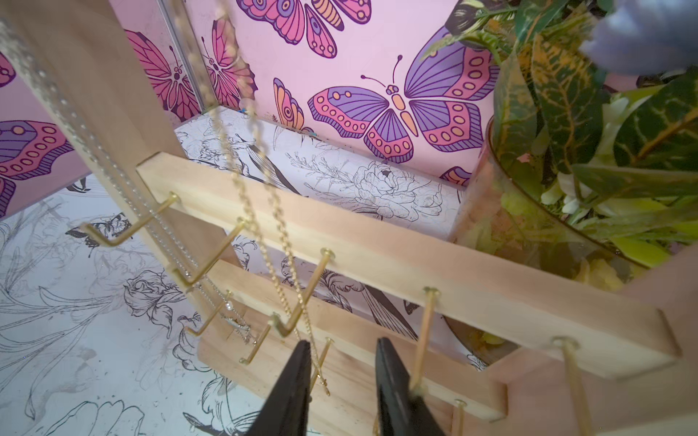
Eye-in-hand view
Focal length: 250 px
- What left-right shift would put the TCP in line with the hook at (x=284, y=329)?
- 1.8 centimeters left
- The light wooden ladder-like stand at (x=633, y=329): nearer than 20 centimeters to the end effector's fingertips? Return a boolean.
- True
